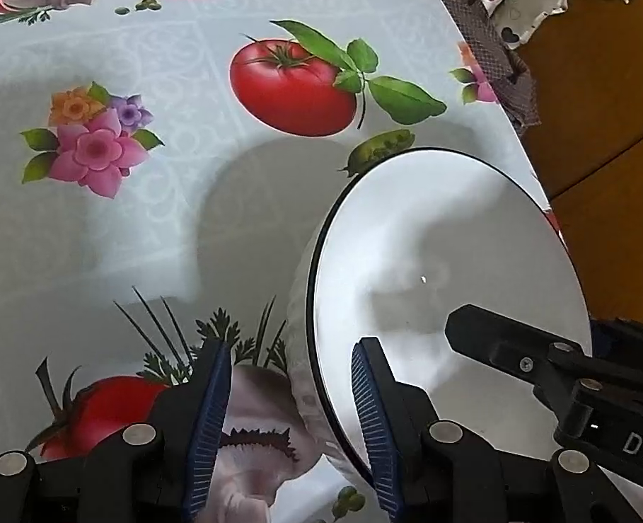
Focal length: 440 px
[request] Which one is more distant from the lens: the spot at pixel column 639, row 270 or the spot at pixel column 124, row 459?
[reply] The spot at pixel column 639, row 270.
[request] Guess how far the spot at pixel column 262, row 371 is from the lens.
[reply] Roughly 15.3 cm from the viewpoint.
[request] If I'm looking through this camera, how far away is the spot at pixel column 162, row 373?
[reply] Around 13.8 cm.
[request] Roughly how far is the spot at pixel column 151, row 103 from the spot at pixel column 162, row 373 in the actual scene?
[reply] Looks like 11.4 cm.
